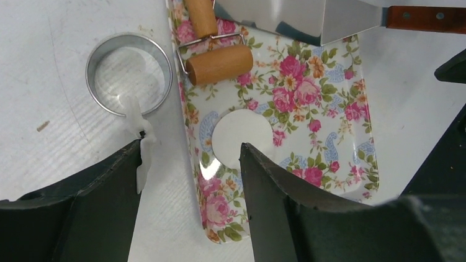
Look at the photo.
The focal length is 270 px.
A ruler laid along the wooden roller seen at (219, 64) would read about 6.2 centimeters.
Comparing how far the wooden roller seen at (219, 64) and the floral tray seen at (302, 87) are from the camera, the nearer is the wooden roller.
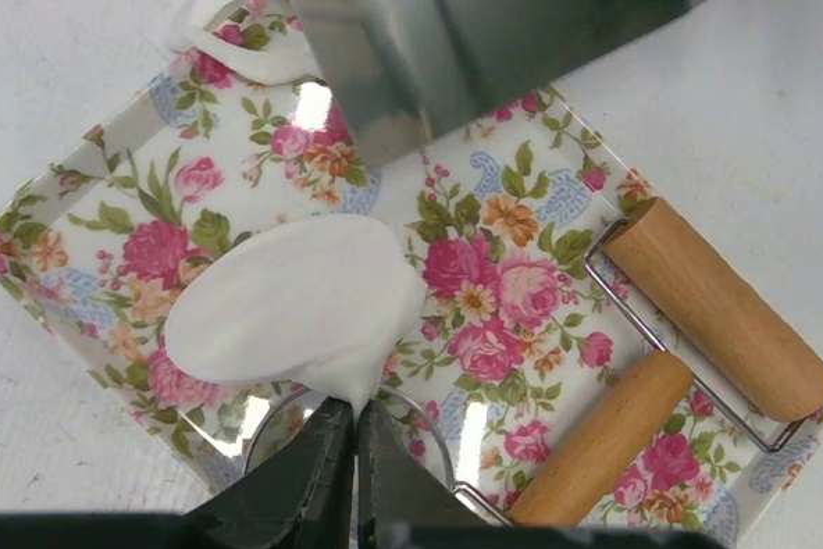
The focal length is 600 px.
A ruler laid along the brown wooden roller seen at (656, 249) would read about 10.7 centimeters.
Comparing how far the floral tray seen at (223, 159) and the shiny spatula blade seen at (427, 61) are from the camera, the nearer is the shiny spatula blade.
